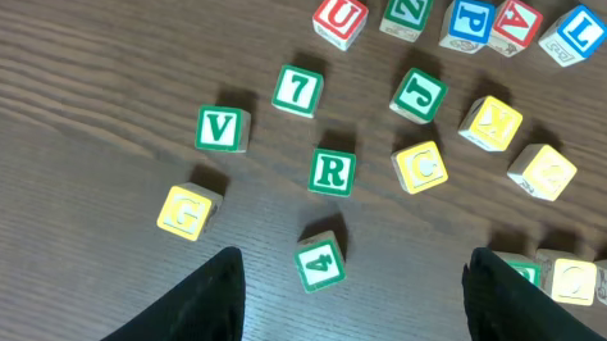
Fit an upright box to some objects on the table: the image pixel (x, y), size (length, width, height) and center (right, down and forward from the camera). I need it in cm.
- yellow letter block: [187, 208], [3.3, 3.3, 3.1], [-7.7, 2.7, 31.5] cm
- green letter block: [218, 128], [3.4, 3.0, 3.1], [-5.5, -3.0, 31.0] cm
- yellow letter block: [541, 171], [3.4, 3.4, 3.1], [17.2, 0.2, 29.3] cm
- yellow letter block: [491, 123], [3.4, 3.3, 3.1], [13.4, -3.2, 29.4] cm

